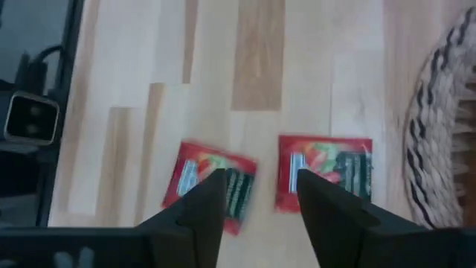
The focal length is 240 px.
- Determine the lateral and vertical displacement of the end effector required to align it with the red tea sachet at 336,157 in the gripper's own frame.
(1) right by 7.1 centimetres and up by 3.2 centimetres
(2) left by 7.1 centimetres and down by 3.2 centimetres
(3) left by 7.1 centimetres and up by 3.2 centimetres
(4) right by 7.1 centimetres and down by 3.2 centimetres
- (4) right by 7.1 centimetres and down by 3.2 centimetres
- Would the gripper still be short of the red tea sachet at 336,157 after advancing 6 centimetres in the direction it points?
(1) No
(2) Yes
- (2) Yes
